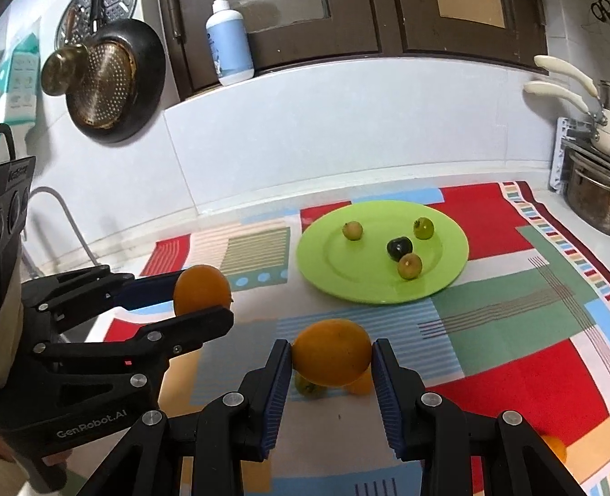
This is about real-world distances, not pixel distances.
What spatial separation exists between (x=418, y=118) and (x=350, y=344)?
0.41 metres

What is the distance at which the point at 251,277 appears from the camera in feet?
1.21

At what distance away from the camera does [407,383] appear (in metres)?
0.08

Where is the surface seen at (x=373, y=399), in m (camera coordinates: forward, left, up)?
(0.196, -0.053, -0.121)

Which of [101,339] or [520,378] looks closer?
[520,378]

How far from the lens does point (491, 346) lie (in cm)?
20.1

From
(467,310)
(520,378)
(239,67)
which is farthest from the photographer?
(239,67)

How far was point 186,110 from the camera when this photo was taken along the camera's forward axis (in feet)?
1.26

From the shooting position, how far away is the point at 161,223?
49.3 centimetres

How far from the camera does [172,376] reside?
9.94 inches

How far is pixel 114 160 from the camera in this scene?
1.373 feet

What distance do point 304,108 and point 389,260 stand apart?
26.0 centimetres

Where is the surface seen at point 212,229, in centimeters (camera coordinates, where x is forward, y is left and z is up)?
(47.6, 16.4, 3.5)

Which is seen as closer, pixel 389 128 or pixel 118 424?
pixel 118 424

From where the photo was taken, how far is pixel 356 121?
0.40m

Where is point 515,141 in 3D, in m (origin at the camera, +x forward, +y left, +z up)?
(0.388, -0.387, 0.214)

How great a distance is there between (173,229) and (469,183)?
1.794 feet

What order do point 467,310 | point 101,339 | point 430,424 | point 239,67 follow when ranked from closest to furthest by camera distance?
point 430,424
point 467,310
point 101,339
point 239,67

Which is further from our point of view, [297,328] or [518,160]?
[518,160]

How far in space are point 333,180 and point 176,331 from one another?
0.39 metres

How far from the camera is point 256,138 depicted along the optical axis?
0.42 meters

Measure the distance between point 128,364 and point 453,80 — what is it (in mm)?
511

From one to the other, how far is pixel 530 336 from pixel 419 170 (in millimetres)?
326
